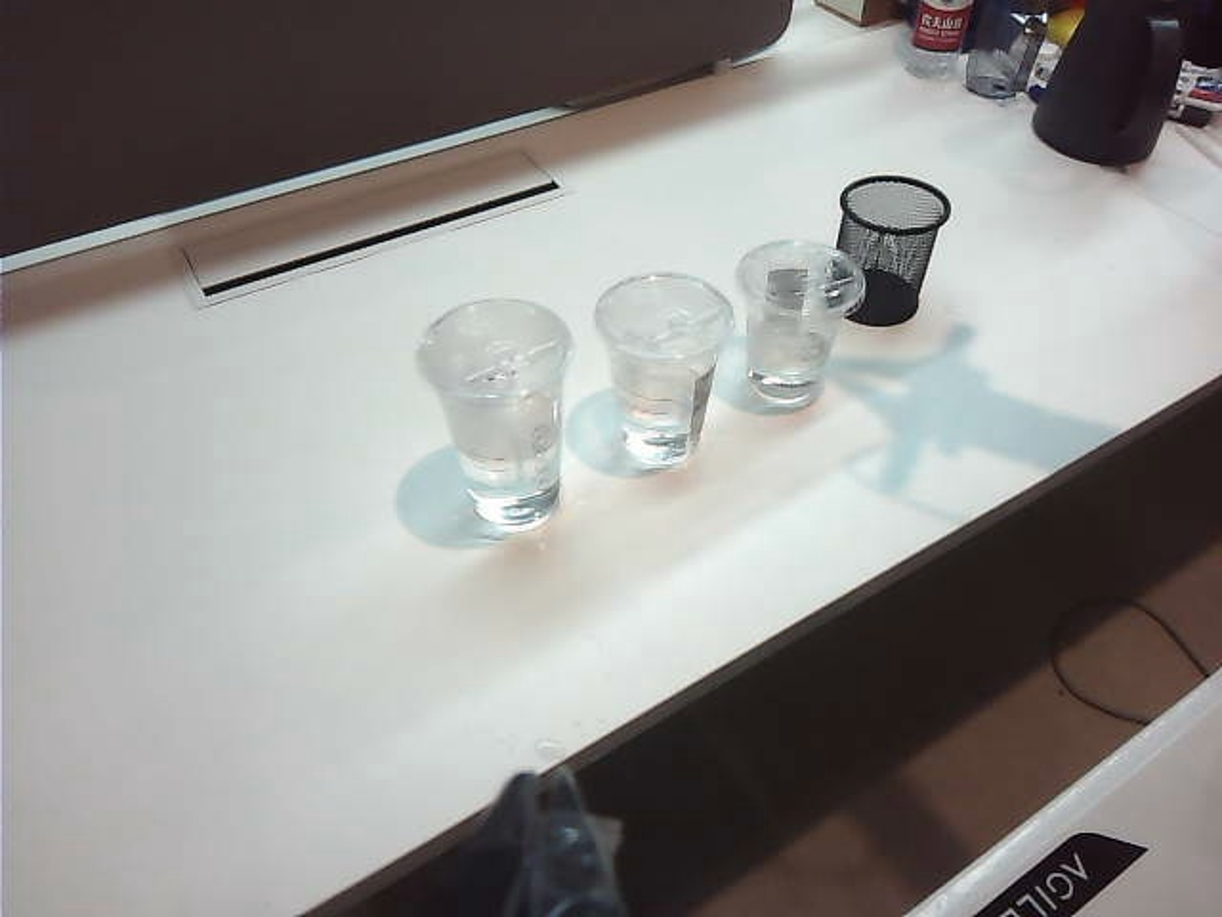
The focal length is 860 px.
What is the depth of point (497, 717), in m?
0.53
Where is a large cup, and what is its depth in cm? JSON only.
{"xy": [493, 354], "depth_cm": 53.8}
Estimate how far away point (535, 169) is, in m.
0.97
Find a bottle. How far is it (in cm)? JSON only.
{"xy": [936, 46], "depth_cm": 109.8}
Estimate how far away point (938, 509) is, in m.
0.64
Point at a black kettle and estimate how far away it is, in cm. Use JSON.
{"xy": [1100, 113], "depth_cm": 93.9}
